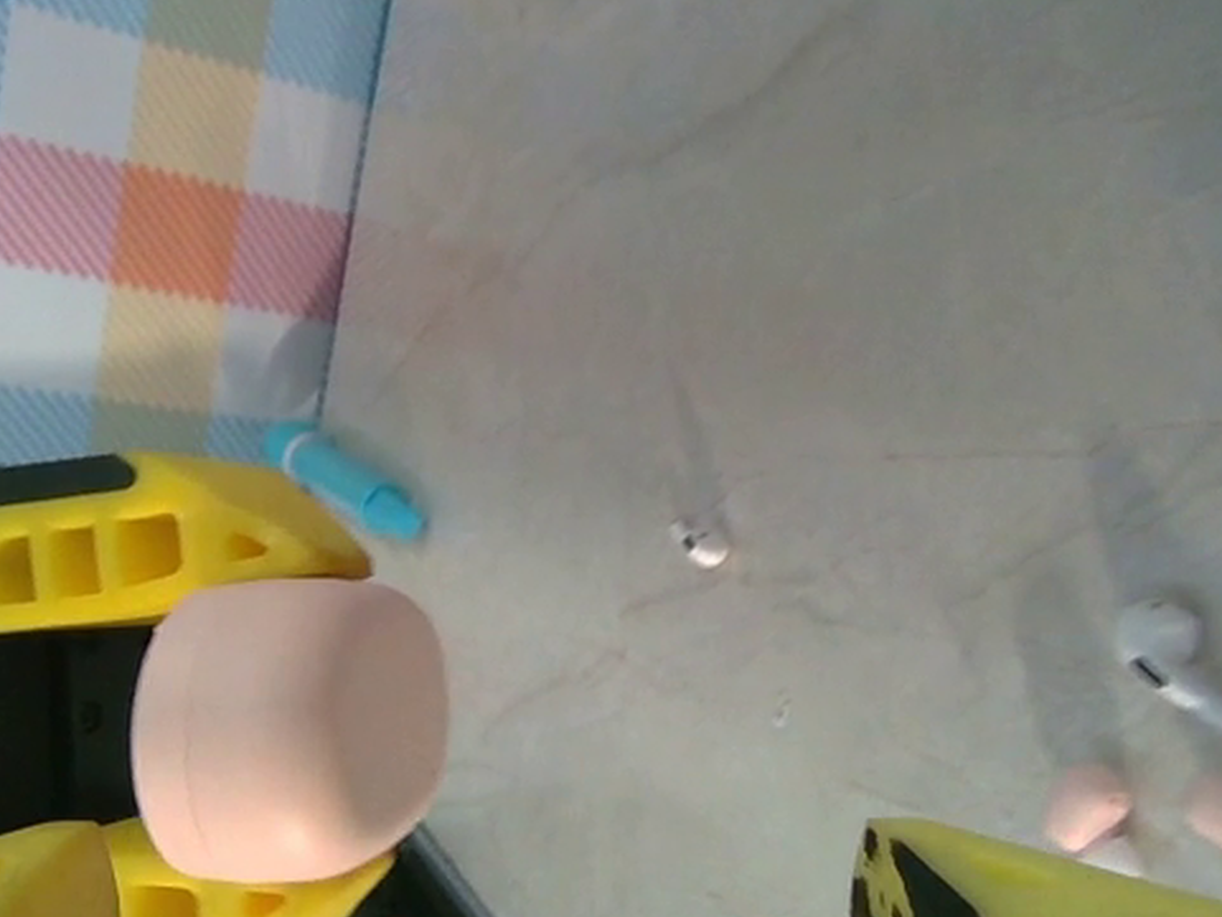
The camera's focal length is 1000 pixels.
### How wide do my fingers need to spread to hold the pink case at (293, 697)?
4.3 centimetres

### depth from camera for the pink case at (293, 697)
12.6 centimetres

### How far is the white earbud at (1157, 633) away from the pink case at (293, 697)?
19.8 centimetres

